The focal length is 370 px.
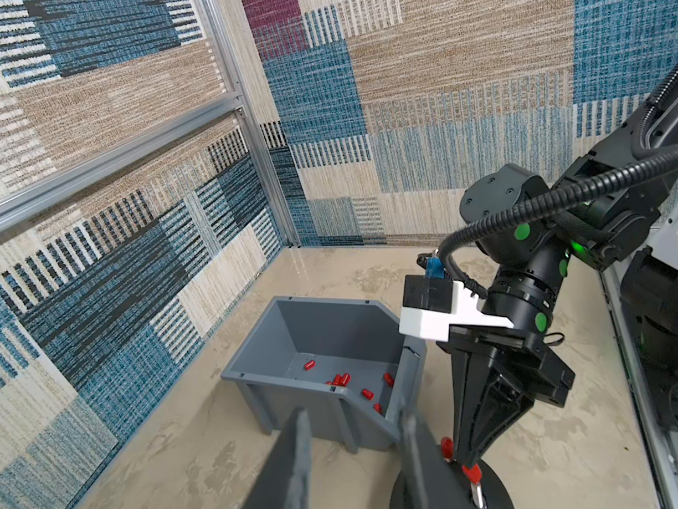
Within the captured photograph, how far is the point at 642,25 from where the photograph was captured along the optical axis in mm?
511

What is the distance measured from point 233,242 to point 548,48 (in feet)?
2.407

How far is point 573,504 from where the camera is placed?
0.403 meters

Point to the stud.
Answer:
[476, 497]

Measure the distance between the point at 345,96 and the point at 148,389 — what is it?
0.645 m

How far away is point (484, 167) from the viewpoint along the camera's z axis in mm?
734

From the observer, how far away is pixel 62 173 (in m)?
0.543

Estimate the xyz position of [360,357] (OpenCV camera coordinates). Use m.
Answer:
(0.038, 0.158, 0.640)

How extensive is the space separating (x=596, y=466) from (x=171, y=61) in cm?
89.0

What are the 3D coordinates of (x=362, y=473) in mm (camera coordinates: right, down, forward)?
(31, 255, 497)

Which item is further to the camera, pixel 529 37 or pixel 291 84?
pixel 291 84

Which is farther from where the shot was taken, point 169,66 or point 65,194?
point 169,66

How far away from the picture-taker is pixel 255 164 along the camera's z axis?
95.1 cm

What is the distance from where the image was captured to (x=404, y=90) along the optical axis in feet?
2.332

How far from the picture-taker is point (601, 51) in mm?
548

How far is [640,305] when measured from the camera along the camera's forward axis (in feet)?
1.447

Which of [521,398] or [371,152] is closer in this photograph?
[521,398]

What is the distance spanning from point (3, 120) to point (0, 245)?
154 mm
